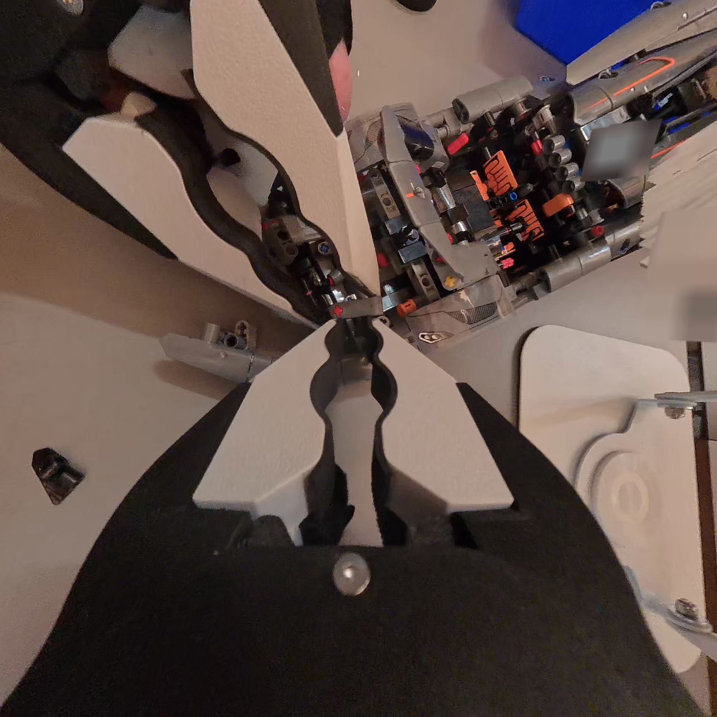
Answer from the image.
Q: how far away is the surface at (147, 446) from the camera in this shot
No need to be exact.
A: about 6 in
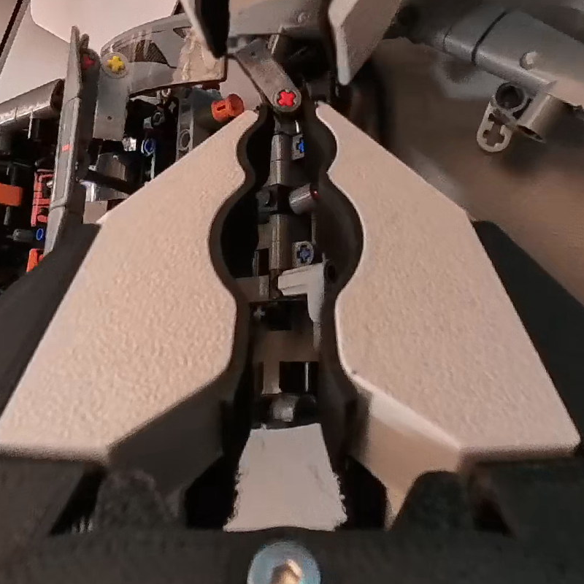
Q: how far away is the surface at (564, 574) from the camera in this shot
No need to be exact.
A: about 2 in
